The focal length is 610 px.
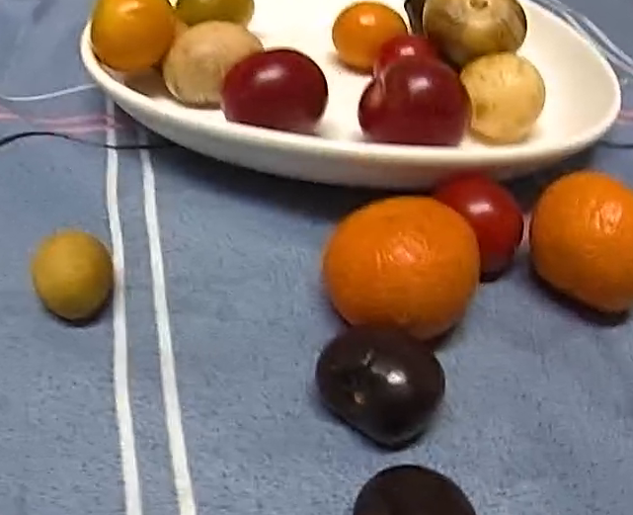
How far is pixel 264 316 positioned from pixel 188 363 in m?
0.028

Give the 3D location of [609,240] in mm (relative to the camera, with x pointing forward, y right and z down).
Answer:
(168, 87, -8)

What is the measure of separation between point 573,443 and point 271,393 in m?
0.085

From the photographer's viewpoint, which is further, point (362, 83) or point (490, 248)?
point (362, 83)

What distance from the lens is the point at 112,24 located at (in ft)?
0.764

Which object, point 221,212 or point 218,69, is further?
point 218,69

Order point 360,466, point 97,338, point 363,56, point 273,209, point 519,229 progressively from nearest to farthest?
1. point 360,466
2. point 97,338
3. point 519,229
4. point 273,209
5. point 363,56

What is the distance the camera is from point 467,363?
17.1 centimetres

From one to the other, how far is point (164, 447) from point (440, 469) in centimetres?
7.1

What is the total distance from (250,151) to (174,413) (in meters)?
0.091

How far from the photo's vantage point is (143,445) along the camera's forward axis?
0.145 m

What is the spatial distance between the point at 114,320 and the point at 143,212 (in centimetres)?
4.5

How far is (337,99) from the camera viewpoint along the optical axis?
27.0 centimetres

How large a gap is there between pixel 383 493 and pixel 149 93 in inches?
8.17

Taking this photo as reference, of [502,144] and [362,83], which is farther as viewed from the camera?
[362,83]

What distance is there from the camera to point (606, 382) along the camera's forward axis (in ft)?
0.551

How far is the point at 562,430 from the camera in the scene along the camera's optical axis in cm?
15.4

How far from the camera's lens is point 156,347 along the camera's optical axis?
0.168 m

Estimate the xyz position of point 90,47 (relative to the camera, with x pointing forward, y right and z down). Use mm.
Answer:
(242, -97, -95)

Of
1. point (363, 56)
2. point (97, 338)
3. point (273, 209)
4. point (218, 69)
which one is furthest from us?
point (363, 56)

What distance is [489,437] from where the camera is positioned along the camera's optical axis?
152mm

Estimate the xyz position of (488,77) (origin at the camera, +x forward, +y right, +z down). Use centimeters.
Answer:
(23.7, 6.9, -7.6)

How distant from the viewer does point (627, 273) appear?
16.8cm
